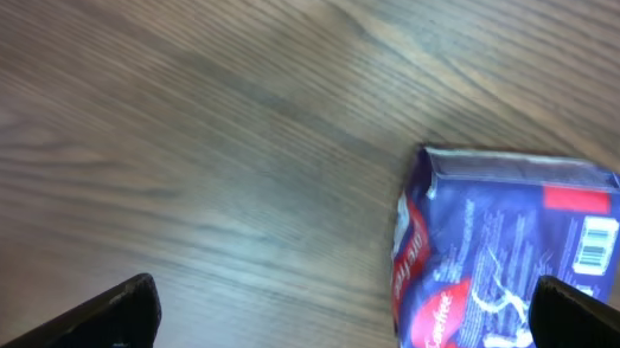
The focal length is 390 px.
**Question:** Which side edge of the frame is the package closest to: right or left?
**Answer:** Right

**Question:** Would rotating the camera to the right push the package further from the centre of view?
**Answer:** No

